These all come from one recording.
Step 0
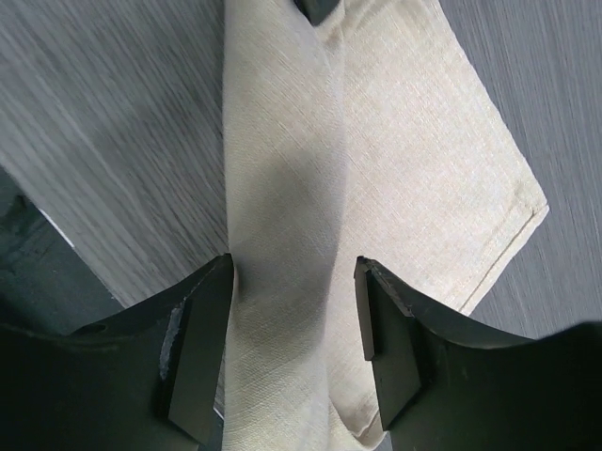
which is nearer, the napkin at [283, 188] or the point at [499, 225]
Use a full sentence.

Between the napkin at [283, 188] and the point at [499, 225], the one more in the foreground is the napkin at [283, 188].

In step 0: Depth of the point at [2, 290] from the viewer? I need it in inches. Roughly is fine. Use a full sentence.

The depth of the point at [2, 290] is 6 in.

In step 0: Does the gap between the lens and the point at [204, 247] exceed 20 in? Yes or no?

no

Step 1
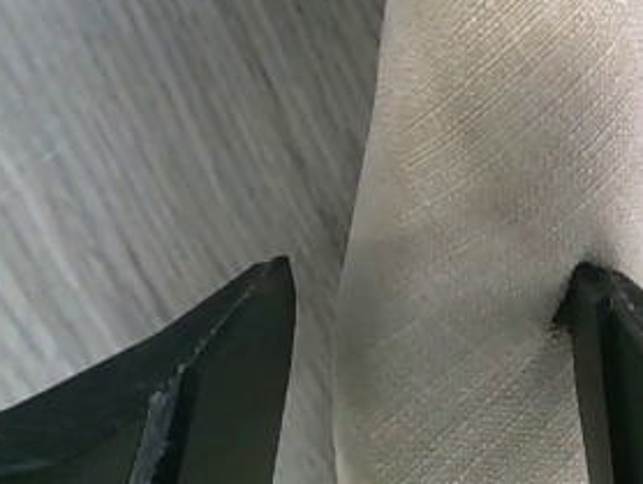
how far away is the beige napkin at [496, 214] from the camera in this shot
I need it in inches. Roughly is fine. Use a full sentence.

As far as I can tell, the beige napkin at [496, 214] is 6 in from the camera.

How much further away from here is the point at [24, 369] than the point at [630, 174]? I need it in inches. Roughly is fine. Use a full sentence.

In this image, the point at [24, 369] is behind the point at [630, 174] by roughly 1 in.

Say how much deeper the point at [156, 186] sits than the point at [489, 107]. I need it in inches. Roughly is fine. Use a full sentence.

Compared with the point at [489, 107], the point at [156, 186] is farther from the lens by 1 in.

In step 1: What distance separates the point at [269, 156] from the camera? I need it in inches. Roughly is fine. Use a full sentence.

From where the picture was taken, the point at [269, 156] is about 6 in away.

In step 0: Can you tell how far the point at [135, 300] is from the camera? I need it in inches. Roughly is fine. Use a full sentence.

The range from the camera to the point at [135, 300] is 6 in.

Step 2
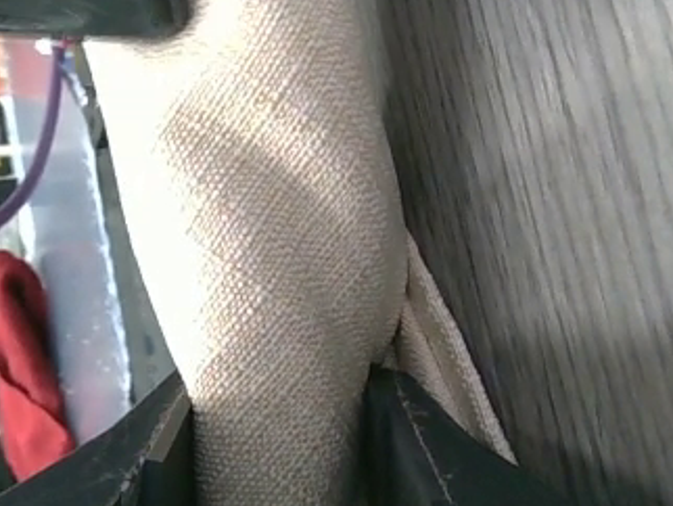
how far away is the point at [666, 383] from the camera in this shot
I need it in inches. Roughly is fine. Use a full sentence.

The point at [666, 383] sits 4 in from the camera.

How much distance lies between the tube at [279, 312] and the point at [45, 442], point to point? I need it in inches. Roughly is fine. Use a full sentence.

The vector from the tube at [279, 312] to the point at [45, 442] has a length of 23 in.

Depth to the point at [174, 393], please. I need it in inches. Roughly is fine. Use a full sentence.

The range from the camera to the point at [174, 393] is 5 in.

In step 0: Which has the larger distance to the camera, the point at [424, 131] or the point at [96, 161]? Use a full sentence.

Of the point at [424, 131] and the point at [96, 161], the more distant from the viewpoint is the point at [424, 131].

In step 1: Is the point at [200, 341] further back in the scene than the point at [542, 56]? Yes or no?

no

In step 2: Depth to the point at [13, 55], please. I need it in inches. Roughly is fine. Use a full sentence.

The point at [13, 55] is at a depth of 27 in.

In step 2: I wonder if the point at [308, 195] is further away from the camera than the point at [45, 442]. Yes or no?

no

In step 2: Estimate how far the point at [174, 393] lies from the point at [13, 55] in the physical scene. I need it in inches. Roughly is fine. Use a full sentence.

The direct distance between the point at [13, 55] and the point at [174, 393] works out to 25 in.

